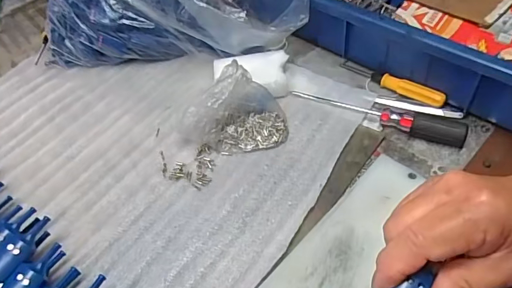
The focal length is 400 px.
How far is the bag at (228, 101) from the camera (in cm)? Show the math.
Edge pixels: (216, 79), (284, 143)
Real span across the line of sight ≈ 9.2 cm
Apparent span = √((284 − 216)² + (143 − 79)²) = 93 px
Depth = focal length × real span / apparent span = 400 × 9.2 / 93 = 39.6 cm
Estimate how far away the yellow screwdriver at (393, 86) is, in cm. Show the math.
Edge pixels: (341, 66), (446, 102)
Real span across the line of sight ≈ 12.3 cm
Apparent span = √((446 − 341)² + (102 − 66)²) = 111 px
Depth = focal length × real span / apparent span = 400 × 12.3 / 111 = 44.3 cm
